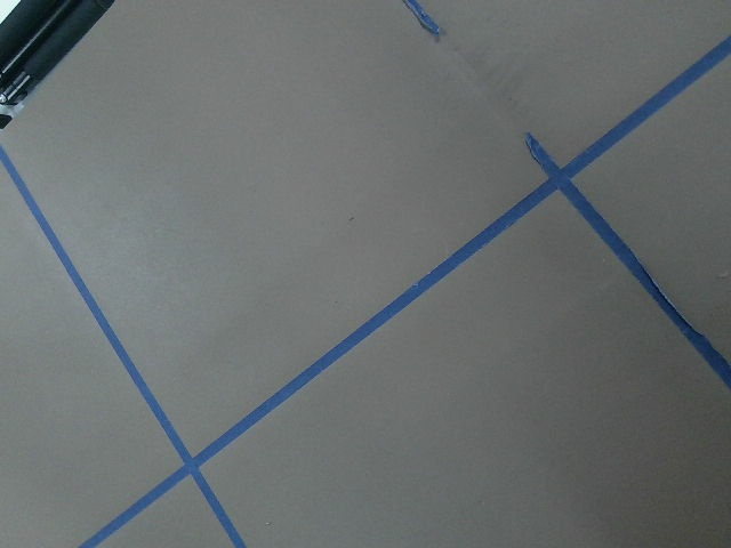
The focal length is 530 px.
Where along the depth axis is the spot at pixel 214,321, counting from the camera? -> 481 millimeters
Where along the depth axis is the spot at pixel 383,102, counting from the camera? -> 433 millimeters
Where along the depth axis is the spot at pixel 30,445, counting from the camera? -> 549 millimeters
Where along the depth axis is the spot at pixel 29,209, counting from the camera? -> 547 millimeters
